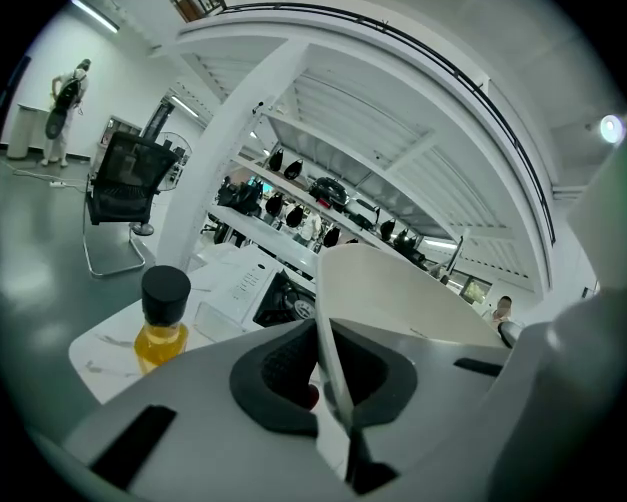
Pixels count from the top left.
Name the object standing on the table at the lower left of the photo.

a bottle with a black cap

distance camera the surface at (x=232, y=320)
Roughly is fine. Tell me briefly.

The depth is 0.2m.

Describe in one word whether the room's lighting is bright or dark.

bright

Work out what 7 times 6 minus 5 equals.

thirty-seven

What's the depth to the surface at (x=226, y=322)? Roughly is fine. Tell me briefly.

0.2m from the camera.

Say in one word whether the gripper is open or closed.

closed

